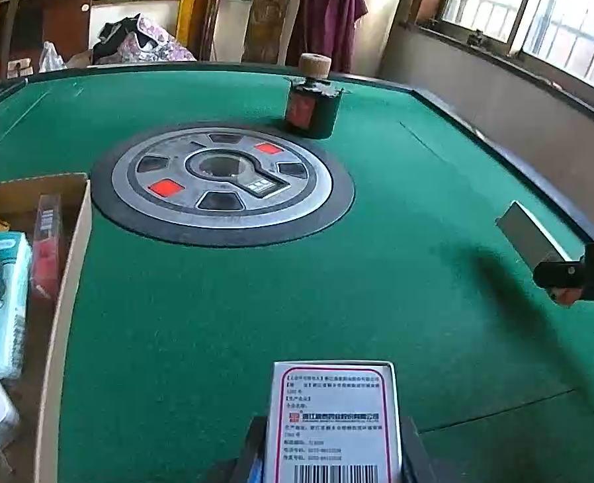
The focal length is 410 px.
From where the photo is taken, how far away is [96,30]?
1.821 m

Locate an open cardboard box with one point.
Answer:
[80, 247]

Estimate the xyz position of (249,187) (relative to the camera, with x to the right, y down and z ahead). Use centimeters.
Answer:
(-3.9, -4.4, 32.8)

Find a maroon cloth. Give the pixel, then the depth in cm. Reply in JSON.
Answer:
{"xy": [331, 19], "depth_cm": 117.5}

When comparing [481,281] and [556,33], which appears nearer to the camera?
[481,281]

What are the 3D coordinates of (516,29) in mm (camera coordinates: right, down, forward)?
(850, -923, 1332)

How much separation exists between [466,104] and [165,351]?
1.688 metres

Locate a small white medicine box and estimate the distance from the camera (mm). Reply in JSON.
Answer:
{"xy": [335, 442], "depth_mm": 86}

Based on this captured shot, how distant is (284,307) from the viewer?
227mm

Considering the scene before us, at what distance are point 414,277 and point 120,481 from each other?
8.58 inches

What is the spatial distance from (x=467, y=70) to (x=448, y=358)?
65.51 inches

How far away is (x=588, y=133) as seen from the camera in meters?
1.017

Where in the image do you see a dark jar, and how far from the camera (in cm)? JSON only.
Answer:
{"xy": [311, 105], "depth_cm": 42.6}

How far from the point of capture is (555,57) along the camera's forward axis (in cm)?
129.8

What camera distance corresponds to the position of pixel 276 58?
50.49 inches

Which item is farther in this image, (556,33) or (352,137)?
(556,33)

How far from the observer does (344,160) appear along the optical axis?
0.412m

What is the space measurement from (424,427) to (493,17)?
2026mm

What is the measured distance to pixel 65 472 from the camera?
0.128 metres

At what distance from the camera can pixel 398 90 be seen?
76.2 cm

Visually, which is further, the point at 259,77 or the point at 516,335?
the point at 259,77
